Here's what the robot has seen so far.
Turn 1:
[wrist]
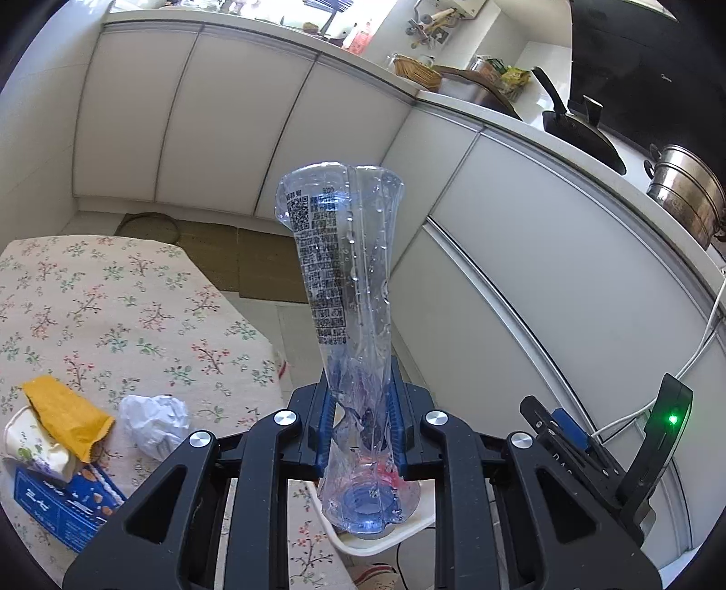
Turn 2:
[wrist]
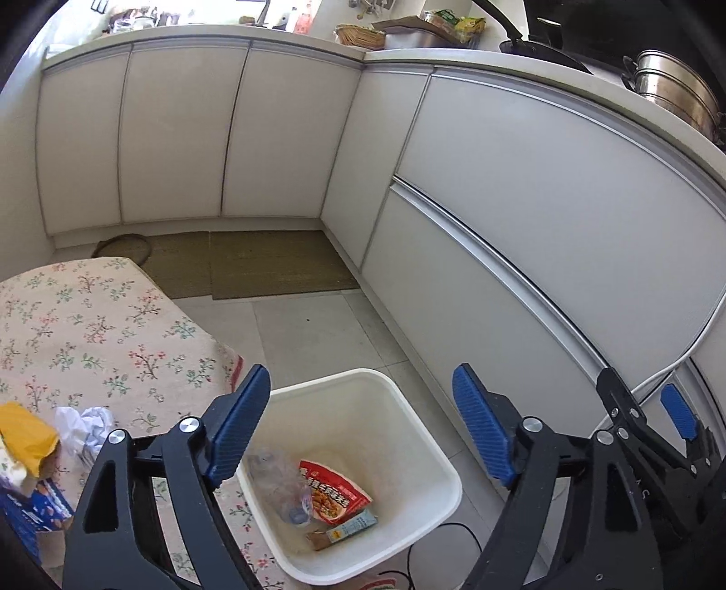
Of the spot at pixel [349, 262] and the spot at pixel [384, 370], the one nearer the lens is the spot at pixel [384, 370].
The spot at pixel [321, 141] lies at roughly 35in from the camera.
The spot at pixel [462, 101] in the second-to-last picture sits 25in from the camera.
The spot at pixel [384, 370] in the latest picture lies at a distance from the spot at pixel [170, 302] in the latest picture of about 21in.
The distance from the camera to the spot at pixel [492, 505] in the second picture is 18in.
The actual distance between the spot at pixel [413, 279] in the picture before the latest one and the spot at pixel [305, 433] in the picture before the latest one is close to 30in.
